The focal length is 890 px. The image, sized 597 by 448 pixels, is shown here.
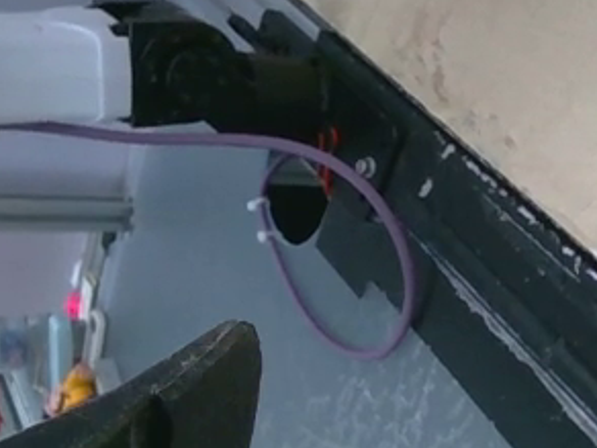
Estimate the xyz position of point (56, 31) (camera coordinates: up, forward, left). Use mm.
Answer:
(104, 522, 128)

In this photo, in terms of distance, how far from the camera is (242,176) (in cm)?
73.2

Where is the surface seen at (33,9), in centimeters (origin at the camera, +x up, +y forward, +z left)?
(18.5, 83.3, 22.2)

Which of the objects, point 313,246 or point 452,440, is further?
point 313,246

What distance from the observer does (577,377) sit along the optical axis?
16.71 inches

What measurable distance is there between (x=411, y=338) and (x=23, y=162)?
0.503m

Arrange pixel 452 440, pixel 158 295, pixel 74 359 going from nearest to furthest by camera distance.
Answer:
pixel 452 440, pixel 158 295, pixel 74 359

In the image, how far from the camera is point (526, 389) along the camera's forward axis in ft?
1.486

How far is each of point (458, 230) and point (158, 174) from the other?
43.2cm

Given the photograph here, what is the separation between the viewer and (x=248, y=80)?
22.46 inches

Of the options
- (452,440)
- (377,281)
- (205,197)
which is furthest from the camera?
(205,197)

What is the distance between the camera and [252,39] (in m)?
0.712

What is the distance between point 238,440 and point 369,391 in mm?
446

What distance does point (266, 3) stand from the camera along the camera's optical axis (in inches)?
27.76

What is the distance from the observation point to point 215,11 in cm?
77.8

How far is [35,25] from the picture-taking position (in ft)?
1.710

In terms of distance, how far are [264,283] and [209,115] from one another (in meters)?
0.185

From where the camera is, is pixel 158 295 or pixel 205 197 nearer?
pixel 205 197

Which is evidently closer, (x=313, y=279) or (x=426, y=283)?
(x=426, y=283)

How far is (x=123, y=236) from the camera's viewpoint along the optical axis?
37.53 inches

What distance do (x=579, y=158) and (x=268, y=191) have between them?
302mm

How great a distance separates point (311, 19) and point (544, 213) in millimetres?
268

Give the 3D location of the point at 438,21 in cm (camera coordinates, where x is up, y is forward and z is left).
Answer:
(12.1, 52.9, -8.4)
